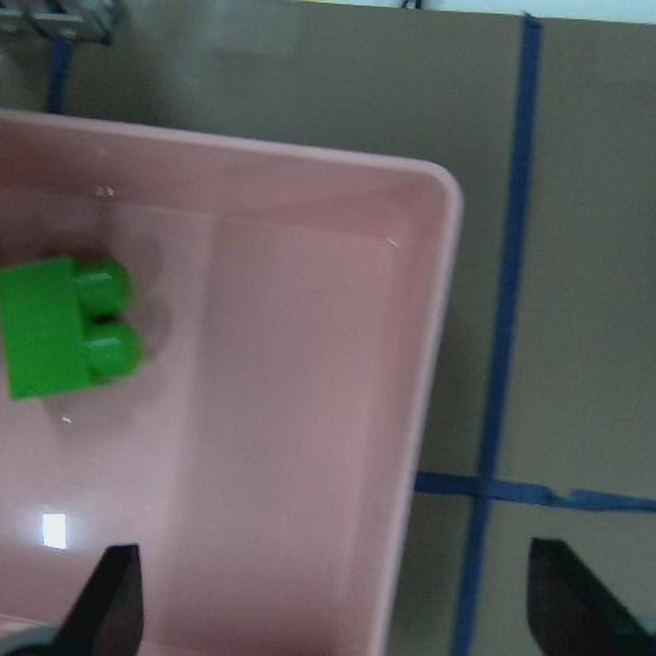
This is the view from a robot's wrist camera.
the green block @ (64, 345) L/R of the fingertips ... Left.
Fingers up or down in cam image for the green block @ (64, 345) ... Up.
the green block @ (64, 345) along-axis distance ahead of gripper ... 13.7 cm.
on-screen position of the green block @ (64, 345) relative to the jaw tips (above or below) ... Above.
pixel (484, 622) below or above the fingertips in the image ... Below.
